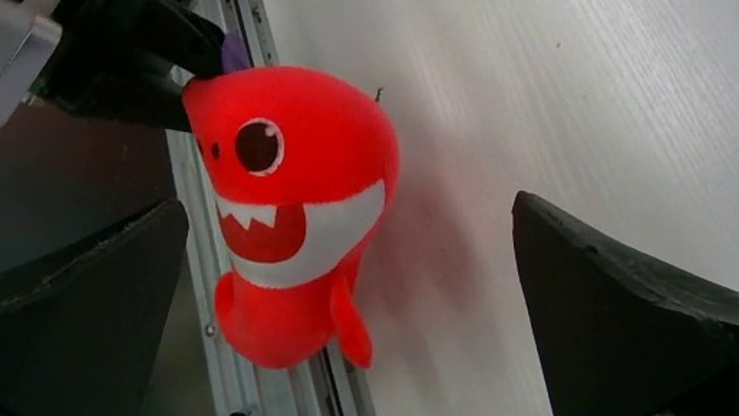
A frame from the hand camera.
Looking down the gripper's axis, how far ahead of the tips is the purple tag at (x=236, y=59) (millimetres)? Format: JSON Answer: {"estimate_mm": 128}
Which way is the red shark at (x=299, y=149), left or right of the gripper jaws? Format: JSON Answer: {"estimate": "left"}
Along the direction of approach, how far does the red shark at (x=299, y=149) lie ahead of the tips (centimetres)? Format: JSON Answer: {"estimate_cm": 6.4}
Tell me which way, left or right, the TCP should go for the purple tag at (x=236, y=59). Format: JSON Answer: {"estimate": "left"}
